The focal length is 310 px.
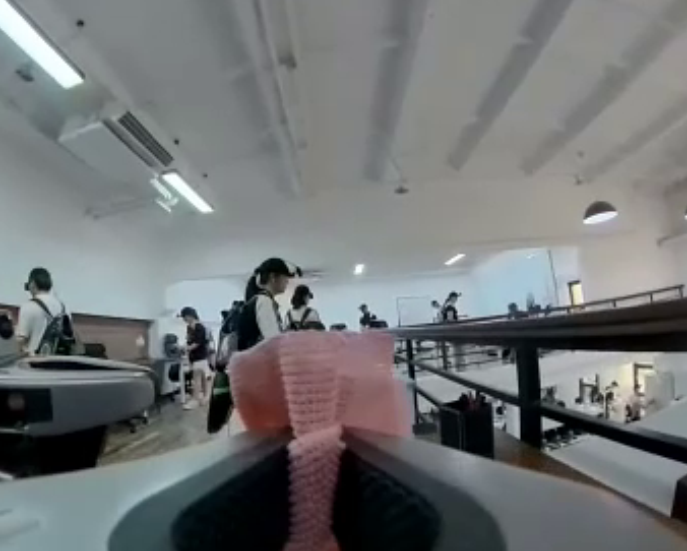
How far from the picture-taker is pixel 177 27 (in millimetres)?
1987

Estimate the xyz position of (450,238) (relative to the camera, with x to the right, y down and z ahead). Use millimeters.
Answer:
(1969, -670, 5553)

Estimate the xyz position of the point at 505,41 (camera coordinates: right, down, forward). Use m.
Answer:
(1.885, -2.620, 2.825)

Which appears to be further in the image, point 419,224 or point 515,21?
point 419,224

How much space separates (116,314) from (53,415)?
5246mm

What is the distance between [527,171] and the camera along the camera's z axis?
526.1 centimetres

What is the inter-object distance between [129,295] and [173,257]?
1141 millimetres

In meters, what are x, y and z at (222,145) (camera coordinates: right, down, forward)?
(-1.591, -1.754, 3.726)

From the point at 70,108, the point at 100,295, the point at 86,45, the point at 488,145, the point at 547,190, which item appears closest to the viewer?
the point at 86,45

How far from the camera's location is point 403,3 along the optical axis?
229.3cm

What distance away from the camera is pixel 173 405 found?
4.554 m

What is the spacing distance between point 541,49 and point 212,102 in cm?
375.3

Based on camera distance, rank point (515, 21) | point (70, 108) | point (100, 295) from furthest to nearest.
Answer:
point (100, 295) > point (515, 21) > point (70, 108)

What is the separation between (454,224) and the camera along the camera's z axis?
5.556 m

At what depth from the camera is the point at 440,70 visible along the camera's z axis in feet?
10.571

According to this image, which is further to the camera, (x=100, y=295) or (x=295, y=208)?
(x=295, y=208)

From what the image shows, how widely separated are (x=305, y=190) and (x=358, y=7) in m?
3.344

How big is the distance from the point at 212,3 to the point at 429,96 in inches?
110.49

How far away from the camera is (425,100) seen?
3.710 metres

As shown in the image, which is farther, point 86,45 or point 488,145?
point 488,145

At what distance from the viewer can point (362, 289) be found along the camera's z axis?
588.5 cm

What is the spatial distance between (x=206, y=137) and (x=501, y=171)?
5.151m

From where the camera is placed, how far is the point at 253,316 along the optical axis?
1782 mm
